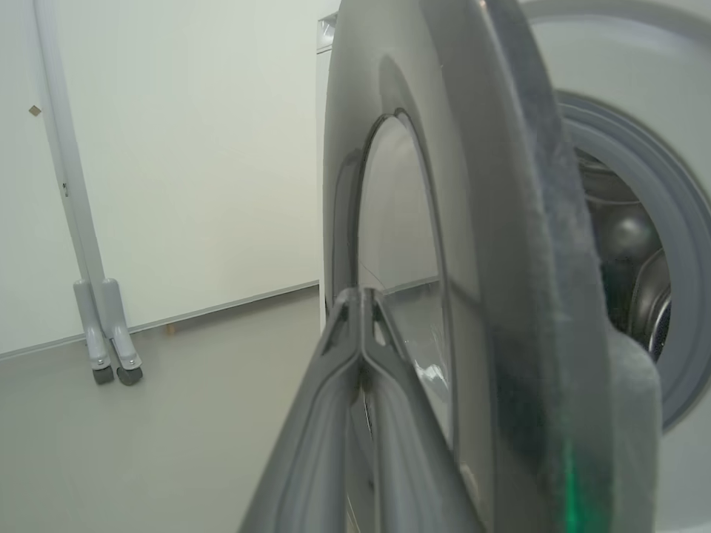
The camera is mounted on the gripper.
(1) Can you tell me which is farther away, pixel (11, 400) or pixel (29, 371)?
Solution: pixel (29, 371)
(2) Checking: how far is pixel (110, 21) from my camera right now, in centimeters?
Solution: roughly 98.8 centimeters
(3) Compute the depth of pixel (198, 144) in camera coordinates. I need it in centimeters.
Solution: roughly 116.3 centimeters
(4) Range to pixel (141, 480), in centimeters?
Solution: roughly 69.1 centimeters
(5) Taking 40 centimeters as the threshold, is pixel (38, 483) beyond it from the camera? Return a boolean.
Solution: true
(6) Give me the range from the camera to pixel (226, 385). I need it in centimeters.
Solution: roughly 101.6 centimeters
